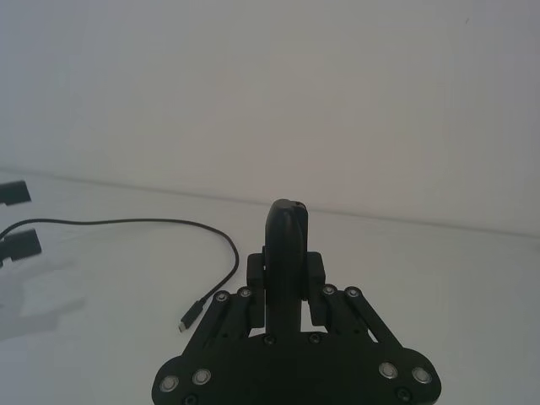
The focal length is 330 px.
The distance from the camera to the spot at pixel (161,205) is 0.544 m.
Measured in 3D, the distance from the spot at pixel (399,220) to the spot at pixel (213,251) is 0.286 m.
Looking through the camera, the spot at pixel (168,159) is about 0.581 m away.
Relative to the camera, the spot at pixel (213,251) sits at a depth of 0.427 m.
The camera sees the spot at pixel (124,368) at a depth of 0.276 m.
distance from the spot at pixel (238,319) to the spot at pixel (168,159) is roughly 0.492 m
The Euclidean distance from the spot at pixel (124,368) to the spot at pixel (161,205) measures 0.305 m.
